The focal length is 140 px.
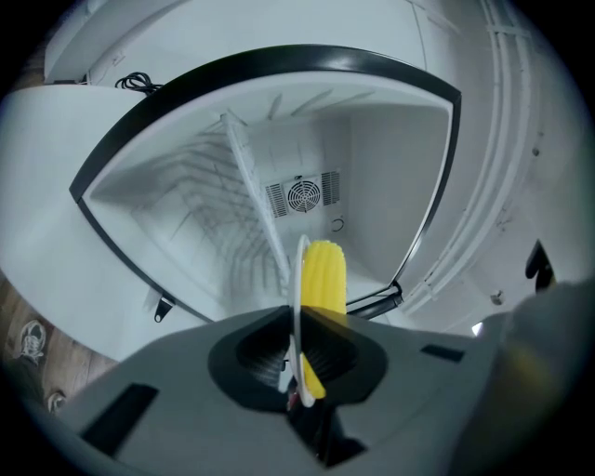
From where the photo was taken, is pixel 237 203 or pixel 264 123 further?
pixel 237 203

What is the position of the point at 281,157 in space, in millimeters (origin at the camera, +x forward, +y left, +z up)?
(269, 34, 169)

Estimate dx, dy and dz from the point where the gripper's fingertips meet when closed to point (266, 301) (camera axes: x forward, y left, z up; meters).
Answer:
(0.221, 0.086, -0.107)

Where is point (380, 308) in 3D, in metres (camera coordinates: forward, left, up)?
(0.293, -0.203, -0.172)

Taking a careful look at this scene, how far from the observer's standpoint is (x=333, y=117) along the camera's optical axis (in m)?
0.23

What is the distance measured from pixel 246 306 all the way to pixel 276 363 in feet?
0.90

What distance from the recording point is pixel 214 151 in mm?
229

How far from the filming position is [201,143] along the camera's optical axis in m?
0.21

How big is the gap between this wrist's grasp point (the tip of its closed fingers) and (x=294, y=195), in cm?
26.9

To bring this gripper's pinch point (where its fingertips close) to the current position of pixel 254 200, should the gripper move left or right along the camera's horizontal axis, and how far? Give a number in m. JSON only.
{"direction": "left", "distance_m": 0.053}

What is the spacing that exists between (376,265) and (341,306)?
271mm

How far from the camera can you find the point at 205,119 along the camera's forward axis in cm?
8.6

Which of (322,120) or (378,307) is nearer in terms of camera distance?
(322,120)

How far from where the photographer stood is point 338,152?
282mm

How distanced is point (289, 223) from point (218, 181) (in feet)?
0.67

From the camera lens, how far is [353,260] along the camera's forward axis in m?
0.38

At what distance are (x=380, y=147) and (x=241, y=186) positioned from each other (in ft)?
0.95

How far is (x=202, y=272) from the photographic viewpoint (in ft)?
0.83

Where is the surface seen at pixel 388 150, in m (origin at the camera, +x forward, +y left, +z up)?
(0.190, -0.153, 0.149)

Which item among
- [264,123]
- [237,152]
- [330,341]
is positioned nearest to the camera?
[330,341]

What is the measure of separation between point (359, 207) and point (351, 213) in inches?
1.66

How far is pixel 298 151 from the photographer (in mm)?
266

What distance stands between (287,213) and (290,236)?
0.267 feet

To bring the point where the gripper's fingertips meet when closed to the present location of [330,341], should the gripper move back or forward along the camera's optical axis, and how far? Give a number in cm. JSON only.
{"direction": "back", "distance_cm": 4.0}

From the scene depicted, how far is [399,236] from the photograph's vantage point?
0.23m

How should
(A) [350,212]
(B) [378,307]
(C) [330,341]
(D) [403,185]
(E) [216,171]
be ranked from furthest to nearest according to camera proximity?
(A) [350,212] → (B) [378,307] → (E) [216,171] → (D) [403,185] → (C) [330,341]
